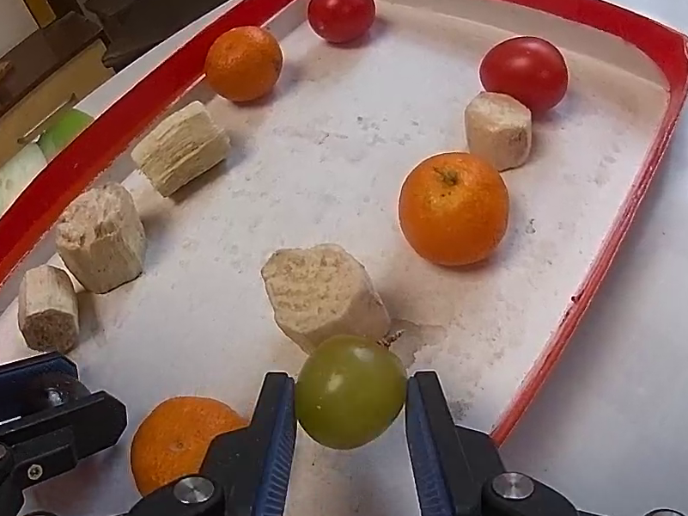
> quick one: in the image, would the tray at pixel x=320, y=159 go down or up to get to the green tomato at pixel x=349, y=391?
down
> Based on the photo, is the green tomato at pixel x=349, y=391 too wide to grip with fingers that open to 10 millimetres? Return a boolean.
true
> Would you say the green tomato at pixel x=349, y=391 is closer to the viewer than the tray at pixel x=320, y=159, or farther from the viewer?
closer
